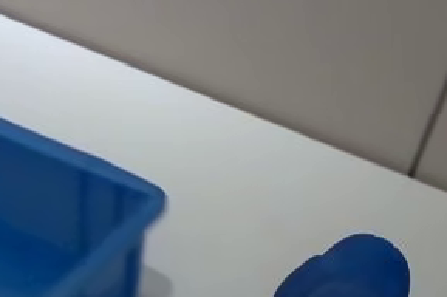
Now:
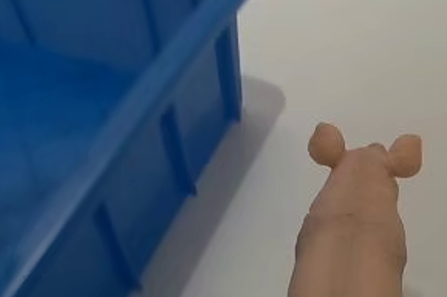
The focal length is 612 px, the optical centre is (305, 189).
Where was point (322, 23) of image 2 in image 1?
[214, 232]
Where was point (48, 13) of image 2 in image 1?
[4, 194]
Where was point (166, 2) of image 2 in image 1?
[97, 208]
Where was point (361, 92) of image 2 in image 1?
[231, 292]
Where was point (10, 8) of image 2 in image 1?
out of view
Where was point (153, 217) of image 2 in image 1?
out of view
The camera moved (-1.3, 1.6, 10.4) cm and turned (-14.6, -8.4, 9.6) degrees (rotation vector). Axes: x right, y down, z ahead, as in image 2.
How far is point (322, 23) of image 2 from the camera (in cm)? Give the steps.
Same point in image 1: (214, 232)
Lens distortion: small
Without the rotation = (214, 232) rotated by (14.6, 8.4, -9.6) degrees = (299, 83)
Disparity in y = 83 - 23 = 60 px
Pixels from centre = 83 - 189 = -106 px
Depth = (focal length * move down - pixels from centre * move ahead) / disparity = (612 * 1.6 - (-106) * 10.4) / 60 = (979.2 - (-1102.4)) / 60 = 2081.6 / 60 = 34.7 cm
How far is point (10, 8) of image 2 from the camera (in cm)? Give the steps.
Same point in image 1: out of view, so can't triangulate
Depth by eye ≈ 29.7 cm
